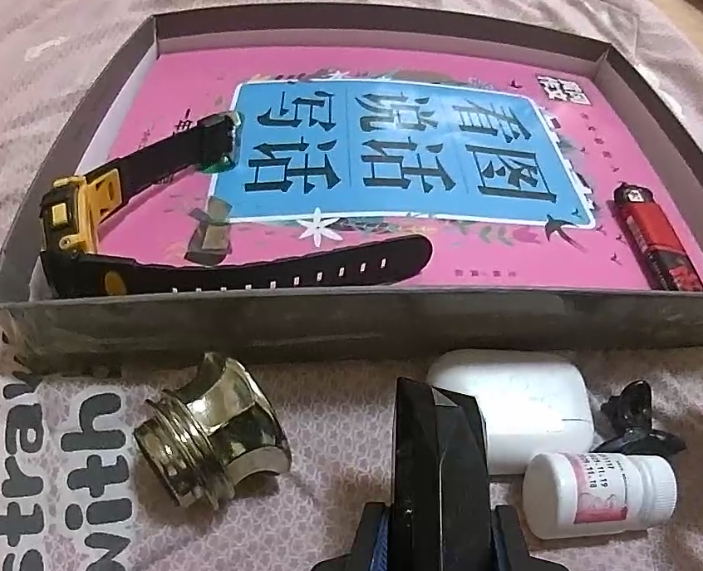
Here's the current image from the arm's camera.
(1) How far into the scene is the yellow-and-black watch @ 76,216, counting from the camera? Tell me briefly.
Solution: 0.141 meters from the camera.
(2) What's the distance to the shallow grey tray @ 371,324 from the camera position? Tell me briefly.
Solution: Depth: 0.151 meters.
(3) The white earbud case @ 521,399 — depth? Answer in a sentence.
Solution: The camera is 0.152 meters from the white earbud case @ 521,399.
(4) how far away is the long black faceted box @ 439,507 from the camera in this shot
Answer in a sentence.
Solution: The depth is 0.096 meters.
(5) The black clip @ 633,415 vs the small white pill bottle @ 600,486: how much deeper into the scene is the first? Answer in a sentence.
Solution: It's 0.030 meters deeper.
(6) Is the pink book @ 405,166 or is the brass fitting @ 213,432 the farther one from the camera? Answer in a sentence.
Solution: It's the pink book.
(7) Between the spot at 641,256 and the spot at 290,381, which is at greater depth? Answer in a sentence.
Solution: The spot at 641,256 is further.
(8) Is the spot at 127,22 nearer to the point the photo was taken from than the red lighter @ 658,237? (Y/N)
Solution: N
